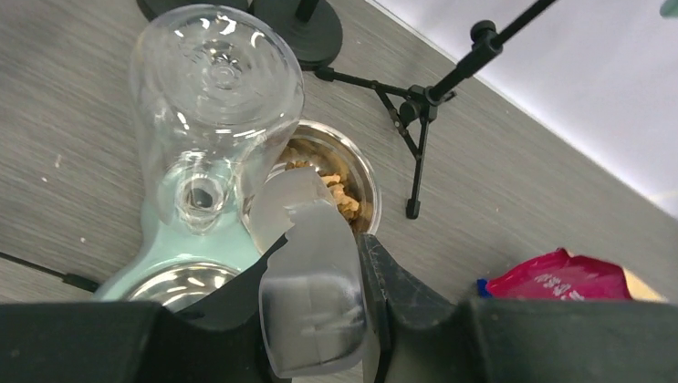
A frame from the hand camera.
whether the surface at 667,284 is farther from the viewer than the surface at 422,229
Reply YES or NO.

YES.

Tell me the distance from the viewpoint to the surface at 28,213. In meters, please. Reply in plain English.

I'd say 0.290 m.

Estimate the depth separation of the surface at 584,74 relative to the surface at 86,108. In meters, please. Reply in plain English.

It's 0.208 m farther away.

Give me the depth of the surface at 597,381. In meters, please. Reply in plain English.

Close to 0.030 m.

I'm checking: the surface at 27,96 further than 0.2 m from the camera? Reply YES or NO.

YES.

